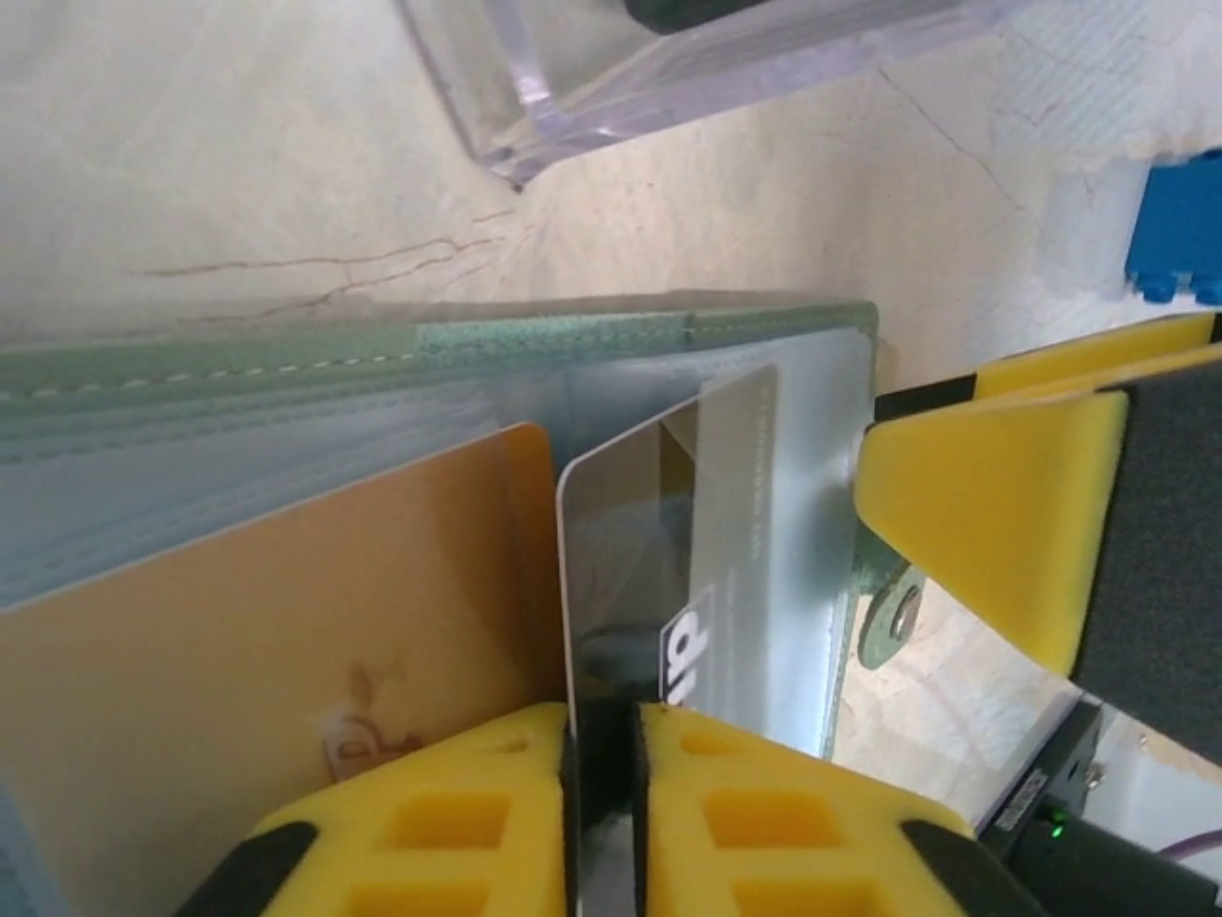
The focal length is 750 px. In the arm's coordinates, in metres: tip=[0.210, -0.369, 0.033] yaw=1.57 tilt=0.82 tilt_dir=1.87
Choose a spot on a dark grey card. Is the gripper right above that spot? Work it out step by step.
Dark grey card: at (657, 574)
Where the gripper would land: (555, 715)
Error right in the image ≈ 0.012 m
Error up in the image ≈ 0.019 m
Image right, in the arm's axes = (cos(yaw), sin(yaw)) = (cos(1.57), sin(1.57)) = (0.001, 1.000)
Image up, in the arm's axes = (-sin(yaw), cos(yaw)) = (-1.000, 0.001)
Move = error right · image right + error up · image up = 0.012 · (0.001, 1.000) + 0.019 · (-1.000, 0.001) = (-0.019, 0.012) m
New position = tip + move = (0.210, -0.369) + (-0.019, 0.012) = (0.191, -0.357) m
Distance to move = √((-0.019)² + 0.012²) = 0.022 m
Lined up (within 0.02 m)? 0.022 ≥ 0.02, so no
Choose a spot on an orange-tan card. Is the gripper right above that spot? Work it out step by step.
Orange-tan card: at (287, 631)
Where the gripper would land: (555, 715)
Error right in the image ≈ -0.033 m
Error up in the image ≈ 0.023 m
Image right, in the arm's axes = (cos(yaw), sin(yaw)) = (cos(1.57), sin(1.57)) = (0.001, 1.000)
Image up, in the arm's axes = (-sin(yaw), cos(yaw)) = (-1.000, 0.001)
Move = error right · image right + error up · image up = -0.033 · (0.001, 1.000) + 0.023 · (-1.000, 0.001) = (-0.023, -0.033) m
New position = tip + move = (0.210, -0.369) + (-0.023, -0.033) = (0.187, -0.402) m
Distance to move = √((-0.023)² + (-0.033)²) = 0.040 m
Lined up (within 0.02 m)? 0.040 ≥ 0.02, so no
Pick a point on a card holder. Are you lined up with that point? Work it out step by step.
Card holder: at (480, 348)
Where the gripper would land: (555, 715)
Error right in the image ≈ -0.006 m
Error up in the image ≈ 0.049 m
Image right, in the arm's axes = (cos(yaw), sin(yaw)) = (cos(1.57), sin(1.57)) = (0.001, 1.000)
Image up, in the arm's axes = (-sin(yaw), cos(yaw)) = (-1.000, 0.001)
Move = error right · image right + error up · image up = -0.006 · (0.001, 1.000) + 0.049 · (-1.000, 0.001) = (-0.049, -0.006) m
New position = tip + move = (0.210, -0.369) + (-0.049, -0.006) = (0.161, -0.375) m
Distance to move = √((-0.049)² + (-0.006)²) = 0.049 m
Lined up (within 0.02 m)? 0.049 ≥ 0.02, so no
